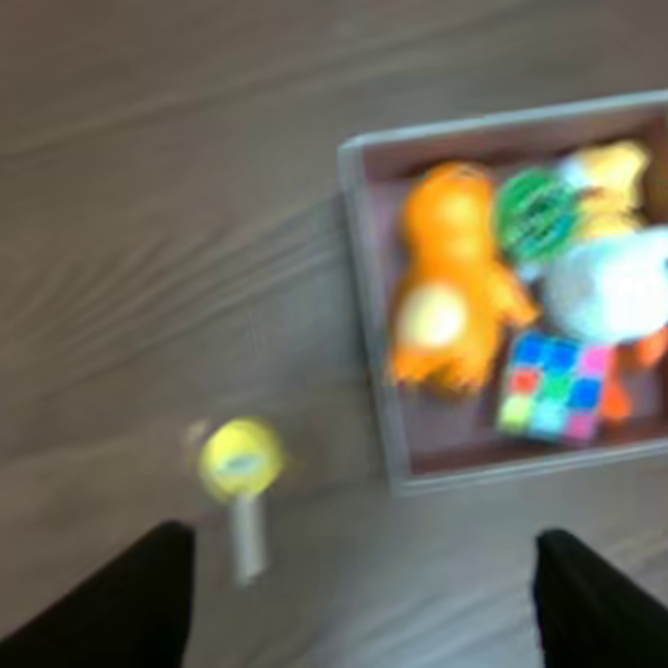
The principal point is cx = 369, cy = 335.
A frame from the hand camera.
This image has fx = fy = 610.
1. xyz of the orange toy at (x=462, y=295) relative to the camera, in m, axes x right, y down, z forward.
(0.054, -0.023, 0.350)
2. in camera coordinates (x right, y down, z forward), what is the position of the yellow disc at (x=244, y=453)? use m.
(-0.083, 0.078, 0.399)
